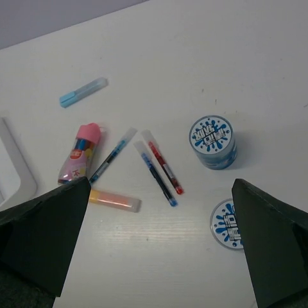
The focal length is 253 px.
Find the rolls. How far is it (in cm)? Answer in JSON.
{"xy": [213, 142], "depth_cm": 35.7}
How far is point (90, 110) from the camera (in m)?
0.547
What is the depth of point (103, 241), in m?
0.431
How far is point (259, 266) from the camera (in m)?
0.107
